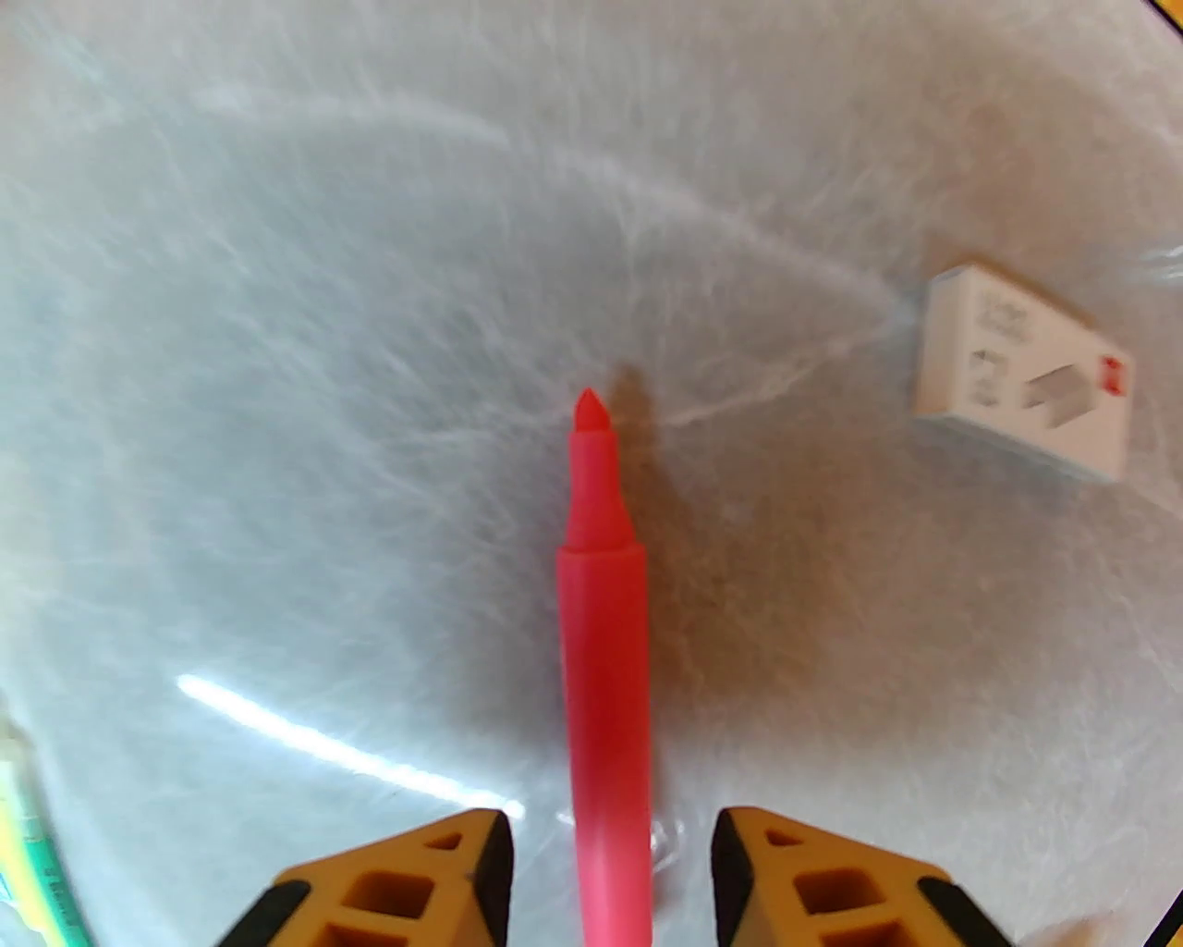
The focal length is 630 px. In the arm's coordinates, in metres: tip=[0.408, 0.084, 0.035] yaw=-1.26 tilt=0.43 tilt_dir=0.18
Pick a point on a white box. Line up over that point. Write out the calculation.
White box: at (1026, 393)
Spot straight below the gripper: (607, 788)
Gap right in the picture ≈ 0.081 m
Gap up in the picture ≈ 0.070 m
Picture right, in the arm's axes = (cos(yaw), sin(yaw)) = (cos(-1.26), sin(-1.26)) = (0.306, -0.952)
Picture up, in the arm's axes = (-sin(yaw), cos(yaw)) = (0.952, 0.306)
Move = gap right · picture right + gap up · picture up = 0.081 · (0.306, -0.952) + 0.070 · (0.952, 0.306) = (0.091, -0.056) m
Target = tip + move = (0.408, 0.084) + (0.091, -0.056) = (0.499, 0.028) m
Length of the move = √(0.091² + (-0.056)²) = 0.107 m
Lined up already (within 0.02 m)? 0.107 ≥ 0.02, so no
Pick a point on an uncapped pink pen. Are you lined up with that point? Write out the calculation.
Uncapped pink pen: at (603, 667)
Spot straight below the gripper: (607, 788)
Gap right in the picture ≈ -0.001 m
Gap up in the picture ≈ 0.022 m
Picture right, in the arm's axes = (cos(yaw), sin(yaw)) = (cos(-1.26), sin(-1.26)) = (0.306, -0.952)
Picture up, in the arm's axes = (-sin(yaw), cos(yaw)) = (0.952, 0.306)
Move = gap right · picture right + gap up · picture up = -0.001 · (0.306, -0.952) + 0.022 · (0.952, 0.306) = (0.021, 0.008) m
Target = tip + move = (0.408, 0.084) + (0.021, 0.008) = (0.429, 0.092) m
Length of the move = √(0.021² + 0.008²) = 0.022 m
Lined up (within 0.02 m)? 0.022 ≥ 0.02, so no
